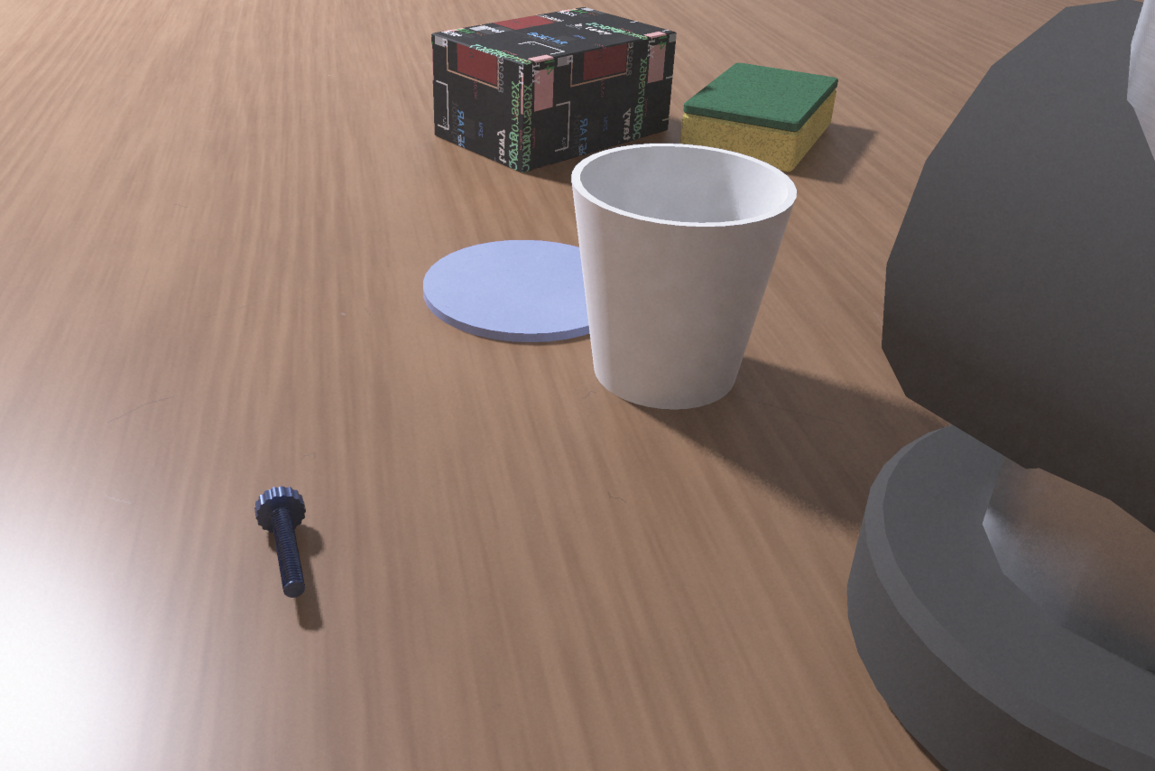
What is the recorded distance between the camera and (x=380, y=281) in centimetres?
45.2

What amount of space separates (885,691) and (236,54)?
2.204ft

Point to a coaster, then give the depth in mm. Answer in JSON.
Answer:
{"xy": [511, 291], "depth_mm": 440}

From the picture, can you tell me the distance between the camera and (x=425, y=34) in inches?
32.36

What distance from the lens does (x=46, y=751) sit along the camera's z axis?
9.46 inches

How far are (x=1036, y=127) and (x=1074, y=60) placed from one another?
0.061 feet

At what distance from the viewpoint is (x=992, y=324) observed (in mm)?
218

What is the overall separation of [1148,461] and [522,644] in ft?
0.513

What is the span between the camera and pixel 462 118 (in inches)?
23.28

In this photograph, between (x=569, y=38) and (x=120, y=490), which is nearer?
(x=120, y=490)

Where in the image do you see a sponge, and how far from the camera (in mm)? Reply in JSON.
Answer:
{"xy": [761, 113], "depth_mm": 581}

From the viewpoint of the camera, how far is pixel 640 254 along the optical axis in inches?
13.18

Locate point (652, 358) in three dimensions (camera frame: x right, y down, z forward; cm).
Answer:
(2.6, -0.9, 36.0)

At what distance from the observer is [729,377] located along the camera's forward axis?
37.8 cm

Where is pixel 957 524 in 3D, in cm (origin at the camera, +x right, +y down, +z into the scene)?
(10.0, 3.7, 27.0)

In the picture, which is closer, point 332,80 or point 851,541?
point 851,541

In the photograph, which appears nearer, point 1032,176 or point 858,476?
point 1032,176

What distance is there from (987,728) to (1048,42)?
0.496ft

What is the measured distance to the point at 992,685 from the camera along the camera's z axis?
0.226 m
